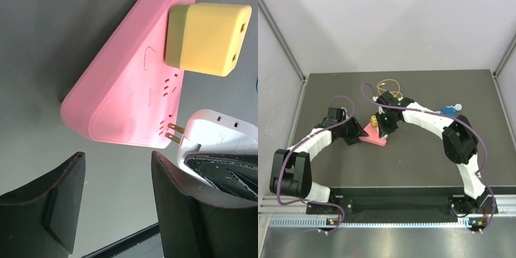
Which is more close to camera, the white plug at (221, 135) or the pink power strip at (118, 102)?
The pink power strip.

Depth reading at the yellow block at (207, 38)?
130 mm.

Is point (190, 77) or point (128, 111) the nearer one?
Point (128, 111).

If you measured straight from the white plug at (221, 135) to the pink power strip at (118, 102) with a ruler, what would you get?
84 mm.

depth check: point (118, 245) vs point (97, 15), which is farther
Point (118, 245).

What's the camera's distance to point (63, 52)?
145 mm.

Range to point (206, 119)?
164 mm.

